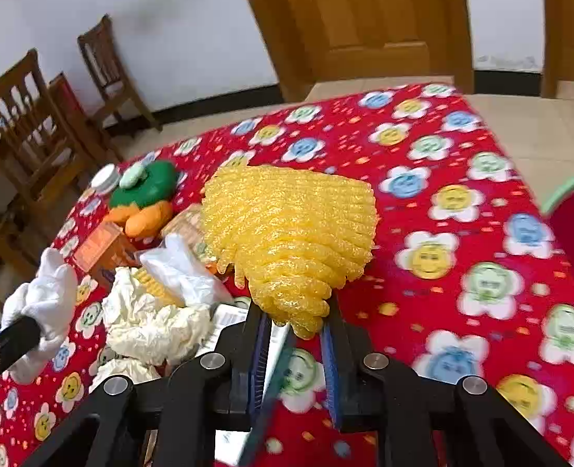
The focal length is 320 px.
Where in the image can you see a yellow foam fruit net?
(289,235)

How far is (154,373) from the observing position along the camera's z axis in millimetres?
163

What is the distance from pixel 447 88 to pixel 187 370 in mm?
377

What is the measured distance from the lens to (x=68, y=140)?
44.44 inches

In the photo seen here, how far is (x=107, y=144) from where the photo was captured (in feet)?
5.511

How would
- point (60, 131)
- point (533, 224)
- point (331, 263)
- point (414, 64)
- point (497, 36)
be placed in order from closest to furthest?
point (331, 263) → point (533, 224) → point (497, 36) → point (60, 131) → point (414, 64)

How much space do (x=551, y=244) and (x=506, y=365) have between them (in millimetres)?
89

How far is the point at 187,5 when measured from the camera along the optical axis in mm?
1309

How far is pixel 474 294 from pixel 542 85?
59.99 inches

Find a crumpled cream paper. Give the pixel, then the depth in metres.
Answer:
(149, 324), 0.162 metres

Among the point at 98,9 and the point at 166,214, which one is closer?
the point at 166,214

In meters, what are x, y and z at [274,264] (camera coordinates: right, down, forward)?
(-0.004, 0.010, 0.101)

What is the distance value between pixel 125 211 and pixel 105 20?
6.455ft

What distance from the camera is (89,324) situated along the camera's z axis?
25.2 cm

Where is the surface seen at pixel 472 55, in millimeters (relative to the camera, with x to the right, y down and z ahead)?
(808, -766, 1076)

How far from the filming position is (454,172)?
227 millimetres

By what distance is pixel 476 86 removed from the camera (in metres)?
1.177

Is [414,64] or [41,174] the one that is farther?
[414,64]

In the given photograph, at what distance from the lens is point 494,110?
1.104 metres
